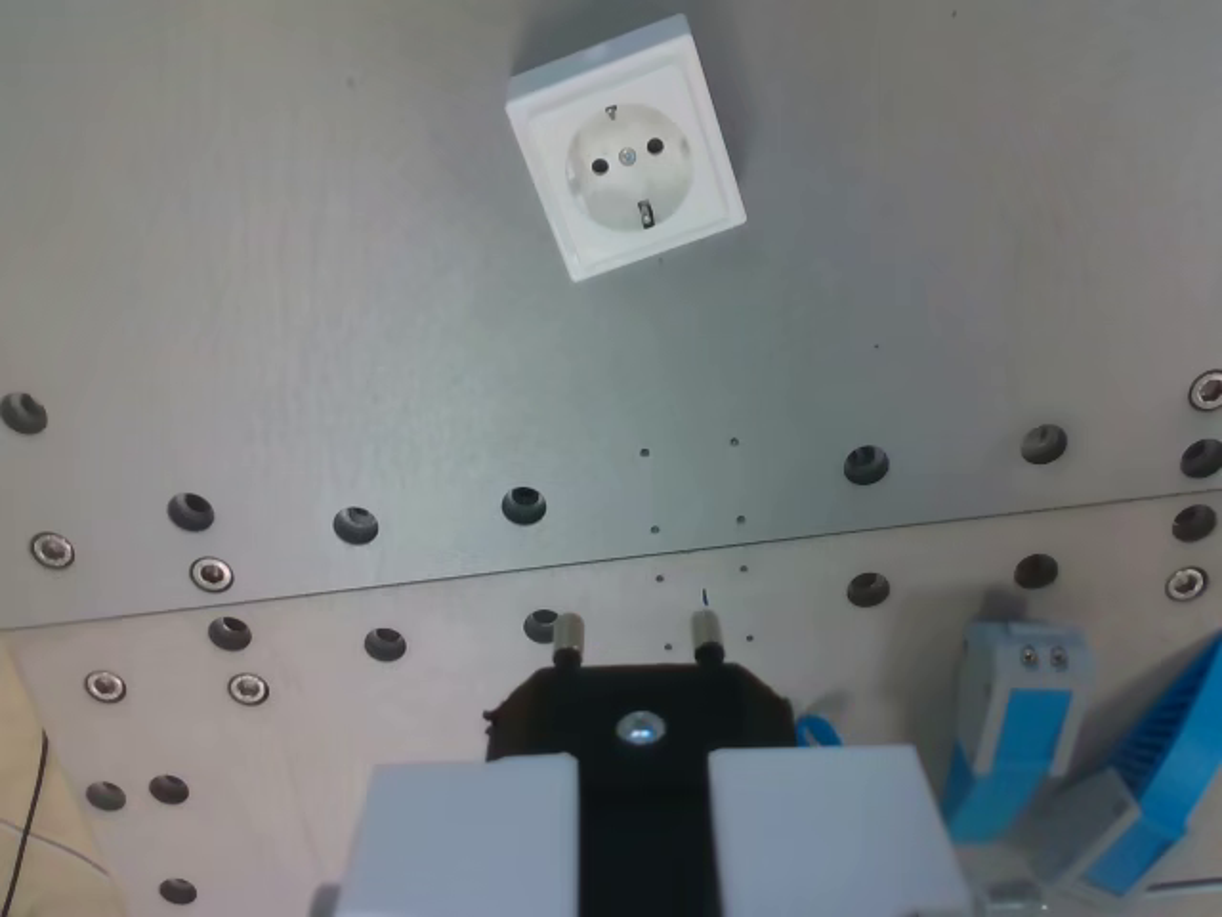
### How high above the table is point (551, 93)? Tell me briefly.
Its height is 1.9 in.

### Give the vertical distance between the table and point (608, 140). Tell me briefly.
It's 1.5 in up.

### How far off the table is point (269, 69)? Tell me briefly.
It's 0.0 in up.

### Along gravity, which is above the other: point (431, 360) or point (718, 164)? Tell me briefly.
Point (718, 164) is higher.

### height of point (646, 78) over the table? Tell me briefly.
It's 2.0 in up.

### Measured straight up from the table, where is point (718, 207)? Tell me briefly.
Its height is 2.0 in.

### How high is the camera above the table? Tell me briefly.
It's 16.4 in up.

